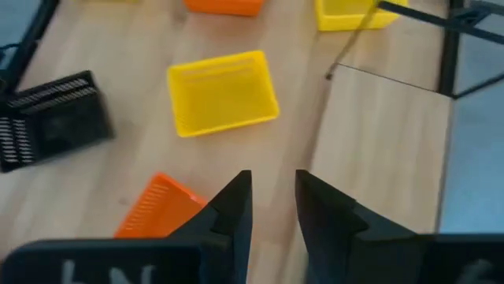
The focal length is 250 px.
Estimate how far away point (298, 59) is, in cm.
47.1
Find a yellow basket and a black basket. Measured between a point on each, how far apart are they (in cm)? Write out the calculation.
Yellow basket: at (221, 87), depth ≈ 44.8 cm
Black basket: at (55, 121), depth ≈ 42.5 cm
Offset across the image ≈ 28.6 cm
Depth offset = 44.8 − 42.5 = 2.3 cm
Straight-line distance = √(offset across the image² + depth offset²) = √(28.6² + 2.3²) = 28.7 cm
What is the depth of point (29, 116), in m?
0.415
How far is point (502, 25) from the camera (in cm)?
53.4
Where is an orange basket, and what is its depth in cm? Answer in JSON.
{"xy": [168, 204], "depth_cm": 40.6}
